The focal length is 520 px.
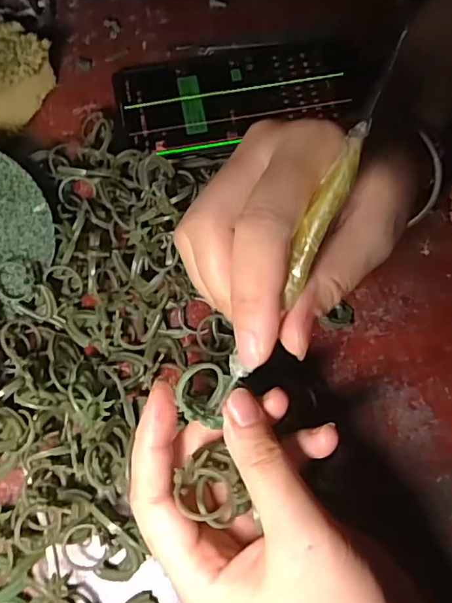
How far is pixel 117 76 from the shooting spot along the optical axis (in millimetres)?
360

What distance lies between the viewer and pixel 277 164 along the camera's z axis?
0.186 m

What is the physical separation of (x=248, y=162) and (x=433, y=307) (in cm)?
17.2

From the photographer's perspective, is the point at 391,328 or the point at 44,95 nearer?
the point at 391,328

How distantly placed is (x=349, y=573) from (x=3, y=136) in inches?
12.73

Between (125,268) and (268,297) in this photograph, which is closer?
(268,297)

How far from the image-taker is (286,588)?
0.607 feet

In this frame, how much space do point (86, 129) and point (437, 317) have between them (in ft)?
0.850

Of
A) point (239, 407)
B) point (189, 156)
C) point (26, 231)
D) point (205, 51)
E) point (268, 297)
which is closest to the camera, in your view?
point (268, 297)

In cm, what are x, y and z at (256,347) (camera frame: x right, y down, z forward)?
(1.1, 1.6, 18.2)

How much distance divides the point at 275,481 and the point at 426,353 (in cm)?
14.8

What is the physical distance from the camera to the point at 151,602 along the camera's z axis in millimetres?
256

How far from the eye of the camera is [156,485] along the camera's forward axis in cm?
20.9

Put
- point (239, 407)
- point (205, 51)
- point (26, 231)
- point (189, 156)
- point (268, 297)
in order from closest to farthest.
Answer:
1. point (268, 297)
2. point (239, 407)
3. point (26, 231)
4. point (189, 156)
5. point (205, 51)

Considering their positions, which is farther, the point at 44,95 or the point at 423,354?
the point at 44,95

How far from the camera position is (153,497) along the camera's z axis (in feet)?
0.679

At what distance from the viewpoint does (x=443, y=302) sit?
31.3 centimetres

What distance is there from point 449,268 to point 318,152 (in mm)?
173

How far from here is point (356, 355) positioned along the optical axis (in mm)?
303

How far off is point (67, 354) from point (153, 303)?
56 millimetres

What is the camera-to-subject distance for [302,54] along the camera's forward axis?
36.2cm

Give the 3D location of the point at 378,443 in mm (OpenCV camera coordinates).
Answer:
(84, 78, 286)

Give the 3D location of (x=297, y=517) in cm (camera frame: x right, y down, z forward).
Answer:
(2.6, 7.9, 19.0)
